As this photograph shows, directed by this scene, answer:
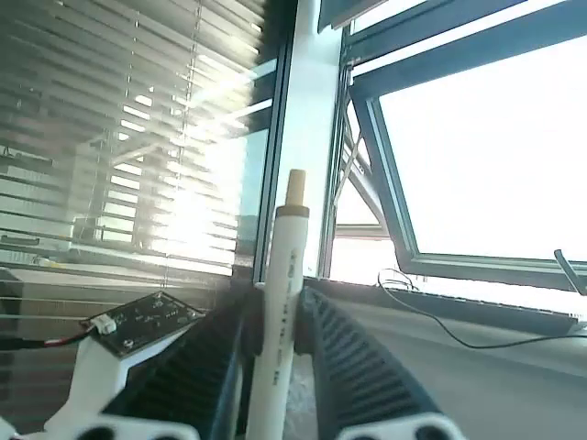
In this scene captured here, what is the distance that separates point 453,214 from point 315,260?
0.328m

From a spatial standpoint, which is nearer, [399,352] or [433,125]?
[399,352]

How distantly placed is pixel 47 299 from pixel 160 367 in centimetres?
61.8

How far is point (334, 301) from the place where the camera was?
1.946ft

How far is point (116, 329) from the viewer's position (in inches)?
6.72

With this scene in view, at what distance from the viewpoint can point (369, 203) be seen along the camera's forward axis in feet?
3.912

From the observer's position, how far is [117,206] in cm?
65.8

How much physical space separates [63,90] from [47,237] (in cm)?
21.8

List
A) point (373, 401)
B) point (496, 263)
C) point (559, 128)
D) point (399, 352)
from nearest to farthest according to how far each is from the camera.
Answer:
point (373, 401)
point (399, 352)
point (559, 128)
point (496, 263)

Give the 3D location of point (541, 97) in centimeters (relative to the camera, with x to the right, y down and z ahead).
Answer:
(40.8, -21.1, 71.3)

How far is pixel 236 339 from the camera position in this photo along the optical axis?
103mm

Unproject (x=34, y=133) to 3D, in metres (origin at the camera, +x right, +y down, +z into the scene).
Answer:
(-0.383, -0.123, 0.588)

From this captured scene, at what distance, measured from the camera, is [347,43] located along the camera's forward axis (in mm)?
959

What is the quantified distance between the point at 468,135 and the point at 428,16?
243 millimetres

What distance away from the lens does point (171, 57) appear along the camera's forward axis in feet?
2.372

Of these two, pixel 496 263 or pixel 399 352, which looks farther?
pixel 496 263

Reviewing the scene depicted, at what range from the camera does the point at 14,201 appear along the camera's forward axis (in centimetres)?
57.2

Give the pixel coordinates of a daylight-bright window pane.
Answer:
[485, 156]
